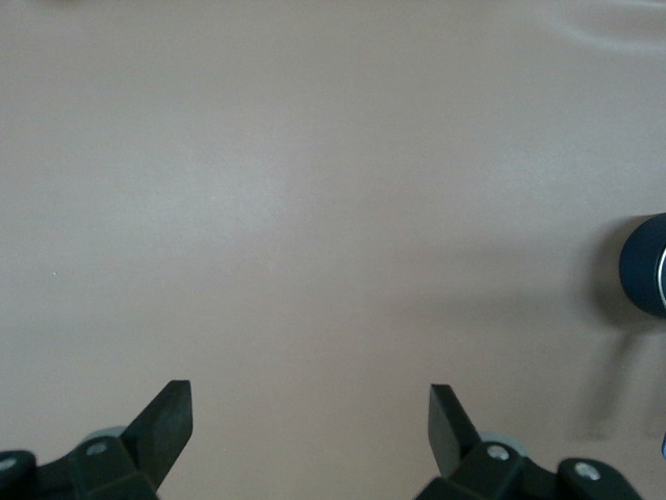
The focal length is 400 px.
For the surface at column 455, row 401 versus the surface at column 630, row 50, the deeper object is the surface at column 630, row 50.
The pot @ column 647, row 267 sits 21.2 inches from the camera.
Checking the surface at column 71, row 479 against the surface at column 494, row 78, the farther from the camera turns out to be the surface at column 494, row 78.
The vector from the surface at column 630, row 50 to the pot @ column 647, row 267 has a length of 12.4 inches.
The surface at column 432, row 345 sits 24.6 inches from the camera.
